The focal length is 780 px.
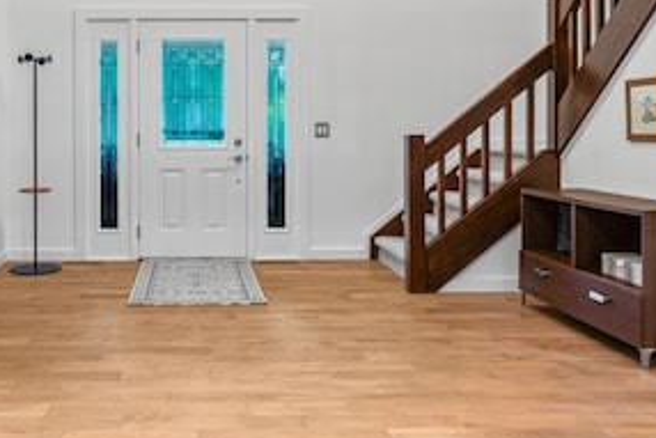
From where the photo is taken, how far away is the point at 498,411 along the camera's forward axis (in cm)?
322

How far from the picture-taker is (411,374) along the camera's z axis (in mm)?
3638

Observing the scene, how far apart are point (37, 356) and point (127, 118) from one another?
3.02m

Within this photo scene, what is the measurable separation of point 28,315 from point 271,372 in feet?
5.72

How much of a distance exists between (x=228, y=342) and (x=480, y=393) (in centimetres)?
130

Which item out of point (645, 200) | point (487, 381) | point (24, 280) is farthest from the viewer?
point (24, 280)

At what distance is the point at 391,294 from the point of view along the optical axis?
17.4ft

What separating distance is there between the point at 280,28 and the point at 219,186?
142 cm

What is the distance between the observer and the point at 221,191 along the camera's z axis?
21.2 ft

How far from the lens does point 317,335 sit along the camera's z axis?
4237 mm

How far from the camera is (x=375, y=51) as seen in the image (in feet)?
21.2

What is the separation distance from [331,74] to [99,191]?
2.17 metres

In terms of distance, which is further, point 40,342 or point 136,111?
point 136,111

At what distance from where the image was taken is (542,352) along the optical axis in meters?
4.10

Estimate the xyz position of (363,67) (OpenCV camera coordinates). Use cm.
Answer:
(28, -126, 647)

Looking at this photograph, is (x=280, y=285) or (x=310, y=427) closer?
(x=310, y=427)

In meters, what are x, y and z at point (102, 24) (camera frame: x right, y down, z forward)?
(-1.87, -1.62, 6.13)

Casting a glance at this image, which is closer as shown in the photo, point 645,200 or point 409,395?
point 409,395

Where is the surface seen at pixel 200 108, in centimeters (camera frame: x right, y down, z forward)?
(-107, -93, 638)

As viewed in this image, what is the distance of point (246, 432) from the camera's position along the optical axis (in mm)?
2875

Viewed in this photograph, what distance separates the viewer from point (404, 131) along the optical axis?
6533 mm

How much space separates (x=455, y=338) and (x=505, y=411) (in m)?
1.07

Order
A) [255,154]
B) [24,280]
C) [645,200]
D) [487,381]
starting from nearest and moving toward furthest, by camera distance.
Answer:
1. [487,381]
2. [645,200]
3. [24,280]
4. [255,154]
